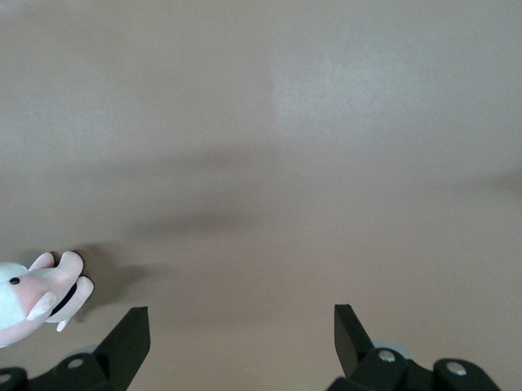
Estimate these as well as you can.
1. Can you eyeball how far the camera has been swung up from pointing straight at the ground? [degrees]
14
